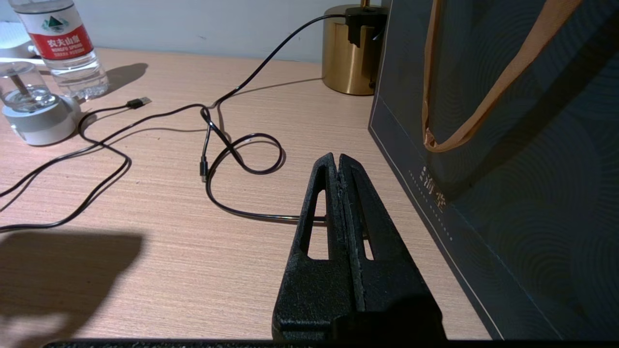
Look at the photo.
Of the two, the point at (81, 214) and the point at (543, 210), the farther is the point at (81, 214).
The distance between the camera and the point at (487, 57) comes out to 19.7 centimeters.
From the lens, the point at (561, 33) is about 15.3 centimeters away.
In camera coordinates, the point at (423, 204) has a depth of 31.2 centimeters.
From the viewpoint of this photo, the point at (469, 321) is 24.6 centimeters away.
